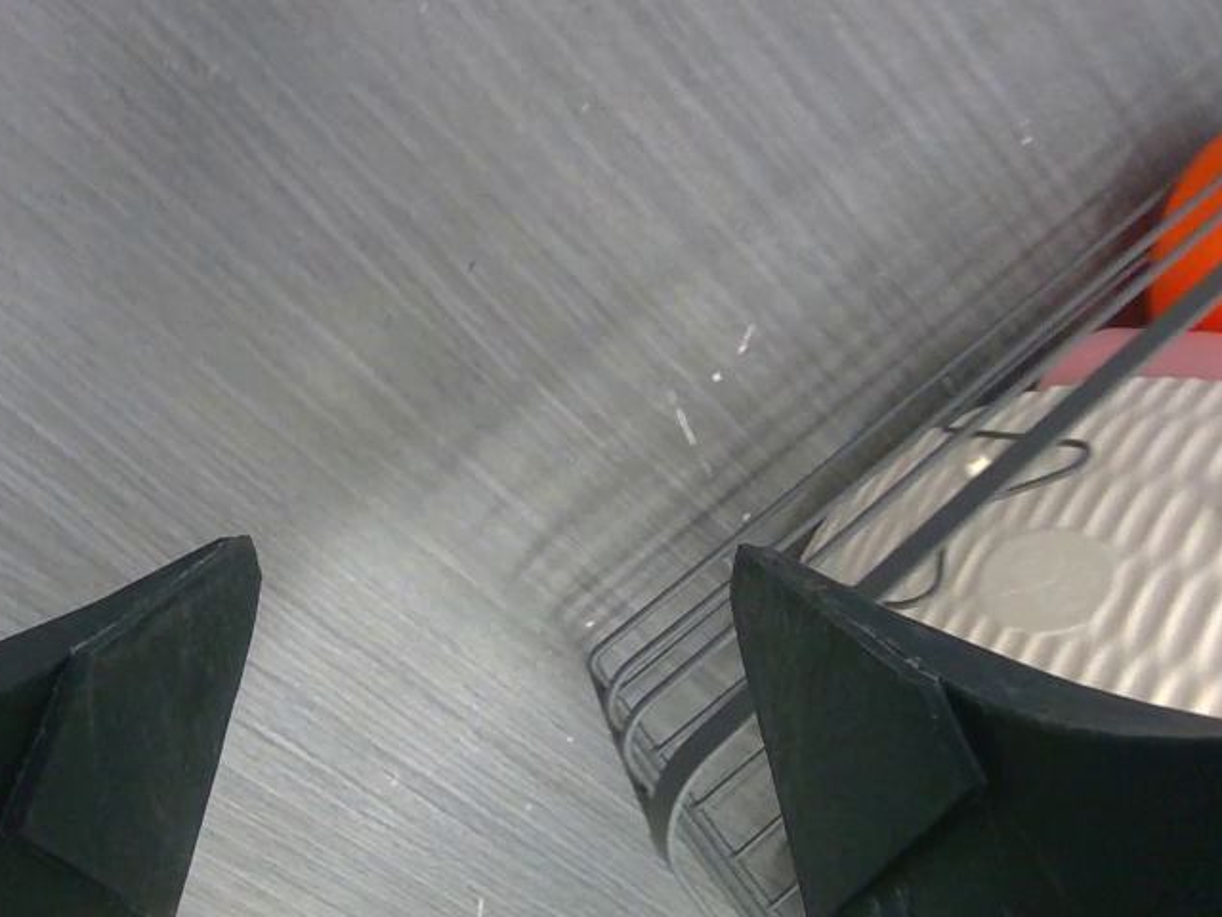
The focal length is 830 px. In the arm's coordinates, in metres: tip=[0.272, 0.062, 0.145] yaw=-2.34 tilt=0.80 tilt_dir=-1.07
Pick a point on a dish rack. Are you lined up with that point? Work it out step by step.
Dish rack: at (665, 667)
Going straight down, the gripper lands at: (378, 469)
Offset right in the image ~ 0.109 m
Offset up in the image ~ -0.081 m
Image right, in the arm's axes = (cos(yaw), sin(yaw)) = (cos(-2.34), sin(-2.34)) = (-0.696, -0.718)
Image up, in the arm's axes = (-sin(yaw), cos(yaw)) = (0.718, -0.696)
Move = offset right * image right + offset up * image up = 0.109 * (-0.696, -0.718) + (-0.081) * (0.718, -0.696) = (-0.134, -0.022) m
Goal = tip + move = (0.272, 0.062) + (-0.134, -0.022) = (0.138, 0.040) m
Length of the move = sqrt((-0.134)**2 + (-0.022)**2) = 0.136 m
Lined up (within 0.02 m)? 0.136 >= 0.02, so no
